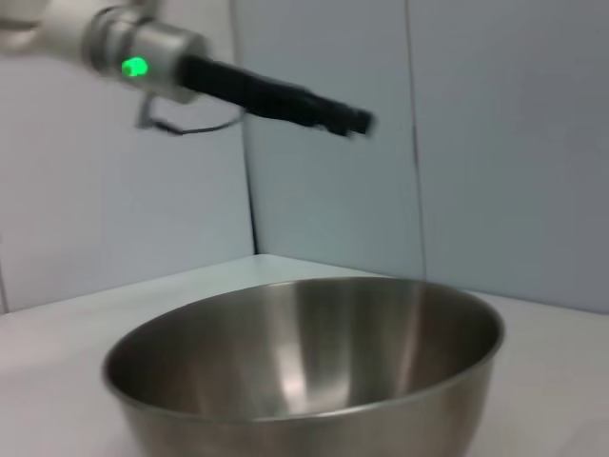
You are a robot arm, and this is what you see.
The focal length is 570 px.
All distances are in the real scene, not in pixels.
What is the distance between pixel [263, 70] and pixel [584, 271], measured point to point? 58.9 cm
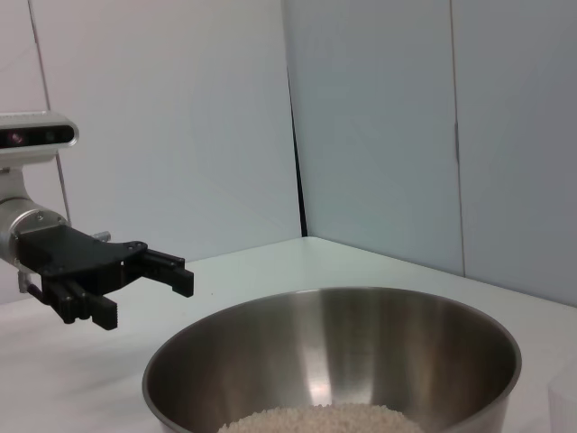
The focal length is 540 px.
What is the distance between pixel [71, 268] and pixel [87, 149], measured point to point? 47.7 cm
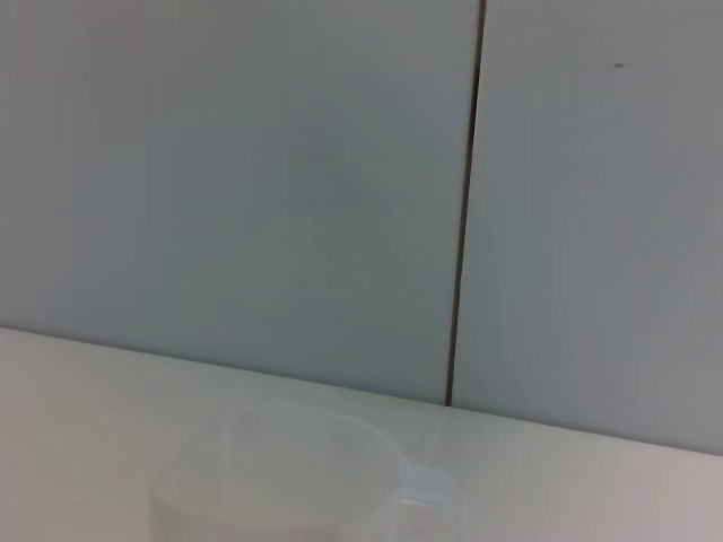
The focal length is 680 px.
What is the distance between pixel [162, 203] and pixel [141, 98], measured point to point? 7.1 cm
